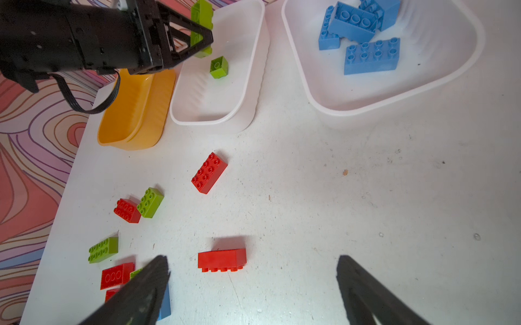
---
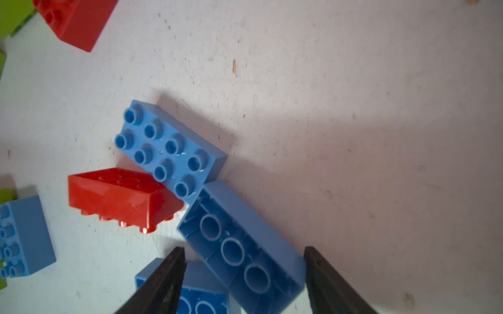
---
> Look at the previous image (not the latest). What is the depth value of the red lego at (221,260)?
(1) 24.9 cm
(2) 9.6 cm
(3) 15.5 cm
1
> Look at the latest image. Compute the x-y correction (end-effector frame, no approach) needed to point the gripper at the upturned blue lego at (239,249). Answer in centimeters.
0.0 cm to the left, 0.6 cm up
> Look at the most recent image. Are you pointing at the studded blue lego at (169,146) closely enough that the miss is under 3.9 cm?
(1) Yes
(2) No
2
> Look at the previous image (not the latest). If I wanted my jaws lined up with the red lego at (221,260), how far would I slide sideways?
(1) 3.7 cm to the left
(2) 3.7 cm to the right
1
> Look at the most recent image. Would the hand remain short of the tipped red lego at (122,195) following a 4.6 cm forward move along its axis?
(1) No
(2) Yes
1
